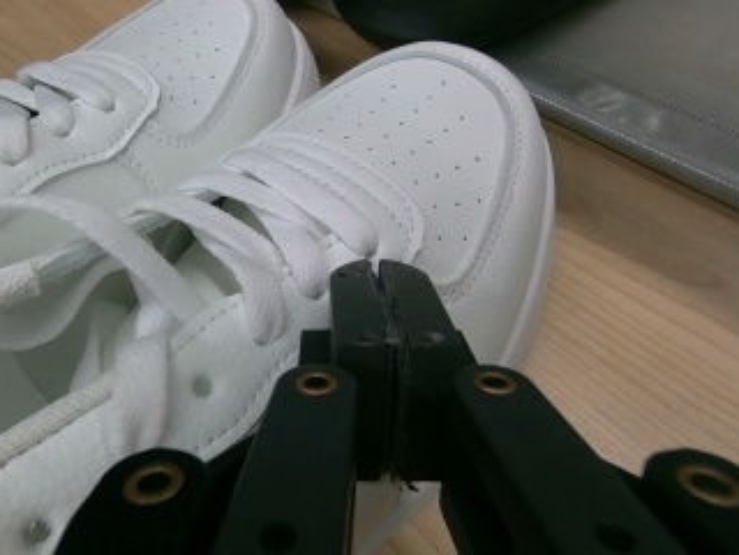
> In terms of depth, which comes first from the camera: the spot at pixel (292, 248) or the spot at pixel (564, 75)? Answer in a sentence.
The spot at pixel (292, 248) is closest.
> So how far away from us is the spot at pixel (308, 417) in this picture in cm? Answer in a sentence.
I'd estimate 6 centimetres.
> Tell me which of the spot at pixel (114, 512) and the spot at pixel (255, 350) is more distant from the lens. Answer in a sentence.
I'd go with the spot at pixel (255, 350).
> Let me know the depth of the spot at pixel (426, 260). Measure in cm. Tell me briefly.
12 centimetres or so.
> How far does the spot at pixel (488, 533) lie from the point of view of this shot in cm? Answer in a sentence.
Its depth is about 6 centimetres.
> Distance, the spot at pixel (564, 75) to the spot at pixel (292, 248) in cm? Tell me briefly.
Somewhere around 16 centimetres.
